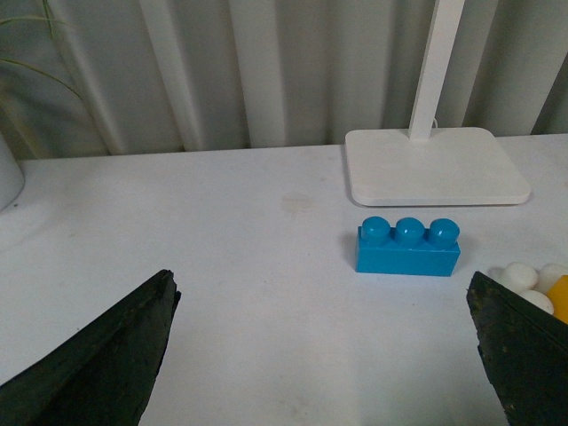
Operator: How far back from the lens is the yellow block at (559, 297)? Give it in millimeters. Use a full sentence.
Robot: The yellow block at (559, 297) appears at a camera distance of 304 millimeters.
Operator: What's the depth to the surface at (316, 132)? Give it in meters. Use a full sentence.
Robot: The z-distance from the camera to the surface at (316, 132) is 0.653 meters.
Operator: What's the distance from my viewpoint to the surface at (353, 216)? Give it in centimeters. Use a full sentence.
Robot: From where the picture was taken, the surface at (353, 216) is about 44.9 centimeters away.
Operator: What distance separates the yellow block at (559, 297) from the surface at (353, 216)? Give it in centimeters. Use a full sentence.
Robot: The real-world distance between the yellow block at (559, 297) and the surface at (353, 216) is approximately 22.1 centimeters.
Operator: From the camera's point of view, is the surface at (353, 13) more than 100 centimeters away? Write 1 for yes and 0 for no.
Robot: 0
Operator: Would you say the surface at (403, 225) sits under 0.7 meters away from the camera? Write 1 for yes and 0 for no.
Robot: 1
